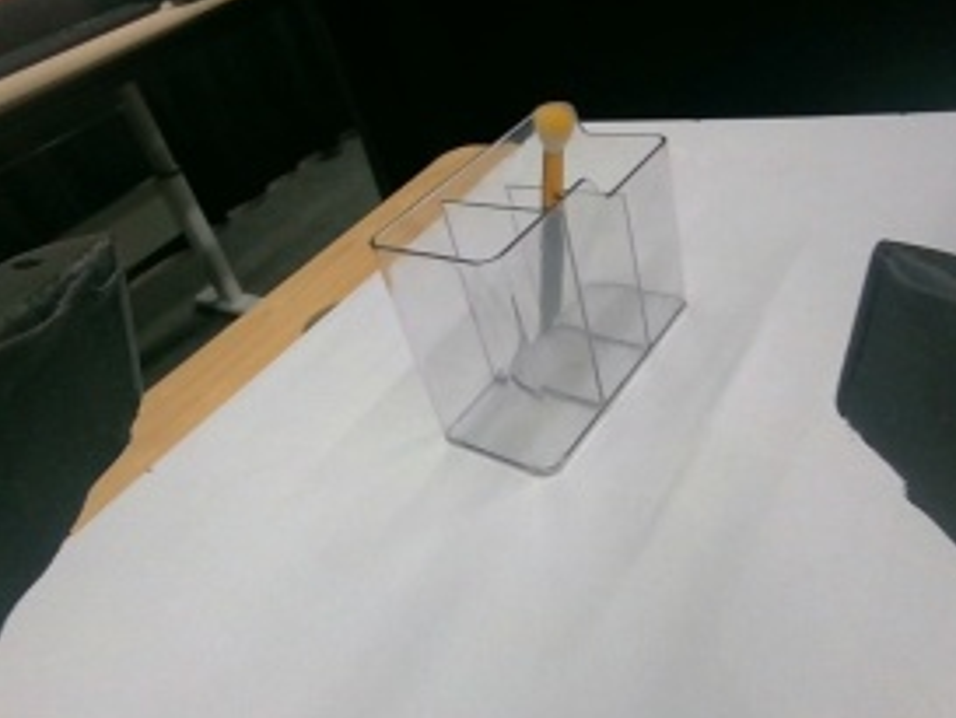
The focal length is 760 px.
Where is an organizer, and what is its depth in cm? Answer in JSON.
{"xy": [541, 299], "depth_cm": 27.3}
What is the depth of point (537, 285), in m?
0.269
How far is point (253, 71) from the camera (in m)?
2.401
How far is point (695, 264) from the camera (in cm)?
39.6
